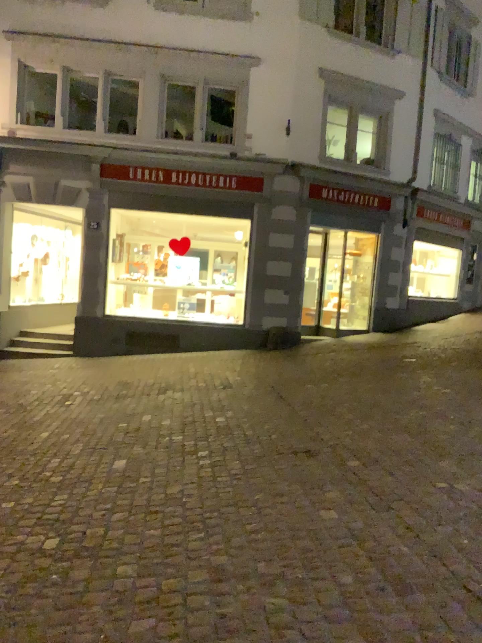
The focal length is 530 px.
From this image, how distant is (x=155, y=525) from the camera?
291 centimetres

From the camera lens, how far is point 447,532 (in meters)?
2.67

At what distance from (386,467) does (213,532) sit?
56.0 inches

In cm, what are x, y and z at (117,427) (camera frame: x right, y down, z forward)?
(-110, 101, 482)

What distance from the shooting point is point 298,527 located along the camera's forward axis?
9.23 ft

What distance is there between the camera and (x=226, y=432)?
4.66 m

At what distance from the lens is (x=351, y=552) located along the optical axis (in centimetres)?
252

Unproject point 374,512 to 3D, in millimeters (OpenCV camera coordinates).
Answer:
(738, 1090, 2945)

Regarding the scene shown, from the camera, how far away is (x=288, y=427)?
477cm

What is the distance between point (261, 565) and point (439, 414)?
3068 mm

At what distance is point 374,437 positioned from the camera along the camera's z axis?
437 cm

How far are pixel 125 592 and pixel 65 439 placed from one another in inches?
95.8

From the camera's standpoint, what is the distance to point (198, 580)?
2344 millimetres

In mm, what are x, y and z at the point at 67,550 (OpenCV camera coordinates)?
(-863, 1180, 2680)

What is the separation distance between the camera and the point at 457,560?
241cm
